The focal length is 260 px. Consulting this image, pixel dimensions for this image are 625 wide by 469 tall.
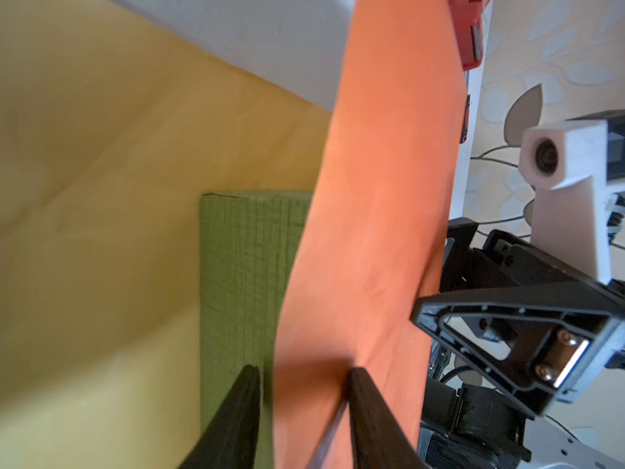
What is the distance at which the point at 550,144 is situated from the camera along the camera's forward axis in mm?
151

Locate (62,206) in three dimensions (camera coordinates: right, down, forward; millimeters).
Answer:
(-82, -9, 83)

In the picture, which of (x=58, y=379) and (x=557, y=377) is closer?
(x=58, y=379)

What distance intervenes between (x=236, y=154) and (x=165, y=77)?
0.041 m

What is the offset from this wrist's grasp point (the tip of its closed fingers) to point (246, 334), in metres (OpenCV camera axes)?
(-0.022, -0.016, 0.004)

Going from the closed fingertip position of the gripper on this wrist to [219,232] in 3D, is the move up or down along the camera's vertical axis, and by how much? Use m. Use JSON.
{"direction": "up", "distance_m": 0.052}

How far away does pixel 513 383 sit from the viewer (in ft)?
0.452

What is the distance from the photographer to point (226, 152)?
125 millimetres

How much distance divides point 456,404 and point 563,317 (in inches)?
13.05

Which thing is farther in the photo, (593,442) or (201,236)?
(593,442)

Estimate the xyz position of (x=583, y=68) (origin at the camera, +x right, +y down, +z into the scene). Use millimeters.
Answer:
(502, -287, 498)

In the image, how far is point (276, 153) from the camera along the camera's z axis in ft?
0.490

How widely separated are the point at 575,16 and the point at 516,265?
615 mm

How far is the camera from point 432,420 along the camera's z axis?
0.387m

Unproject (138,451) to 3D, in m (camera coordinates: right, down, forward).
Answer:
(-0.078, 0.091, 0.115)

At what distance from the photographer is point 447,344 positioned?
14.5 centimetres

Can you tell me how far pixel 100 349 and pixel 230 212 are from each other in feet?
0.228

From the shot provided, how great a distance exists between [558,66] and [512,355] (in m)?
0.634

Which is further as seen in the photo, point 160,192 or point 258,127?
point 258,127

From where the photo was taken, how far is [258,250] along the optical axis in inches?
3.46

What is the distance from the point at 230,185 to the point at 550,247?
0.197 meters

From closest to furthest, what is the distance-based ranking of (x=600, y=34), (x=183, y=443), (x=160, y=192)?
(x=160, y=192)
(x=183, y=443)
(x=600, y=34)

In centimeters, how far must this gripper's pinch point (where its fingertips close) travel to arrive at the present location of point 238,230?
5.8

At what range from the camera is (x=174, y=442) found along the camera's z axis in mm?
129

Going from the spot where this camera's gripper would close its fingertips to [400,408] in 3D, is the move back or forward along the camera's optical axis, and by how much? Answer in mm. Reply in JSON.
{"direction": "forward", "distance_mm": 46}

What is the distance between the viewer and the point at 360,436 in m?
0.072

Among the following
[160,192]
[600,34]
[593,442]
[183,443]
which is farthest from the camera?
[593,442]
